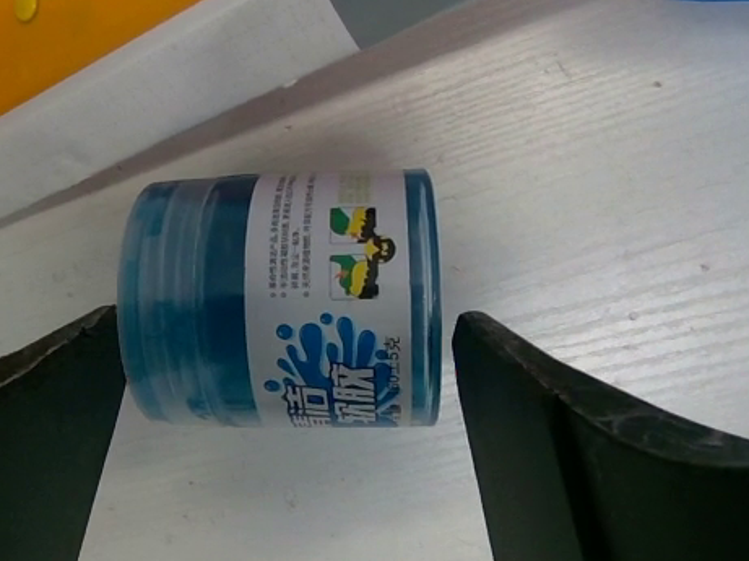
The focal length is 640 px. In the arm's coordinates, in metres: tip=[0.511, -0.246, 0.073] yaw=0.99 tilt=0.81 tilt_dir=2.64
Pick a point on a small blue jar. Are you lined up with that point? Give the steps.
Small blue jar: at (280, 295)
Spot straight below the gripper: (289, 323)
Error right in the picture ≈ 0.000 m
Error up in the picture ≈ 0.009 m
Picture right, in the arm's axes = (cos(yaw), sin(yaw)) = (cos(0.99), sin(0.99)) = (0.549, 0.836)
Picture up, in the arm's axes = (-sin(yaw), cos(yaw)) = (-0.836, 0.549)
Move = error right × picture right + error up × picture up = 0.000 × (0.549, 0.836) + 0.009 × (-0.836, 0.549) = (-0.008, 0.005) m
New position = tip + move = (0.511, -0.246) + (-0.008, 0.005) = (0.503, -0.241) m
Distance to move = √((-0.008)² + 0.005²) = 0.009 m
Lined up (within 0.02 m)? 0.009 < 0.02, so yes
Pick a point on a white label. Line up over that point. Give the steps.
White label: at (327, 238)
Spot straight below the gripper: (289, 323)
Error right in the picture ≈ 0.009 m
Error up in the picture ≈ 0.020 m
Picture right, in the arm's axes = (cos(yaw), sin(yaw)) = (cos(0.99), sin(0.99)) = (0.549, 0.836)
Picture up, in the arm's axes = (-sin(yaw), cos(yaw)) = (-0.836, 0.549)
Move = error right × picture right + error up × picture up = 0.009 × (0.549, 0.836) + 0.020 × (-0.836, 0.549) = (-0.012, 0.019) m
New position = tip + move = (0.511, -0.246) + (-0.012, 0.019) = (0.499, -0.227) m
Distance to move = √((-0.012)² + 0.019²) = 0.022 m
Lined up already (within 0.02 m)? 0.022 ≥ 0.02, so no
